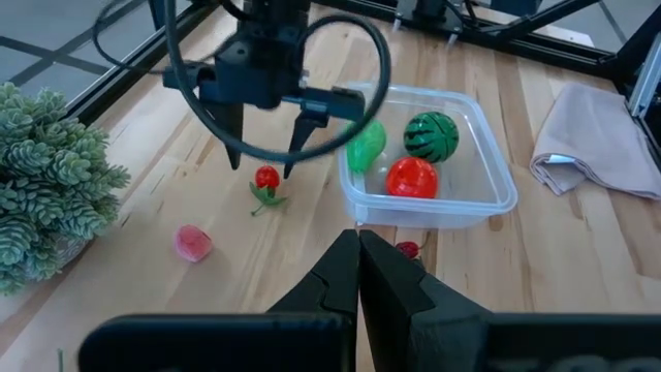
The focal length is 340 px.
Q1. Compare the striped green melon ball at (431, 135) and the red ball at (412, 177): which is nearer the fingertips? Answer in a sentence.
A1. Of the striped green melon ball at (431, 135) and the red ball at (412, 177), the one with less distance to the fingertips is the red ball.

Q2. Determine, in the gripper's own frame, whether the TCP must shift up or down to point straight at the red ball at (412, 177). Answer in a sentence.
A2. To aim directly at the red ball at (412, 177), the end effector must shift, in its own frame, down.

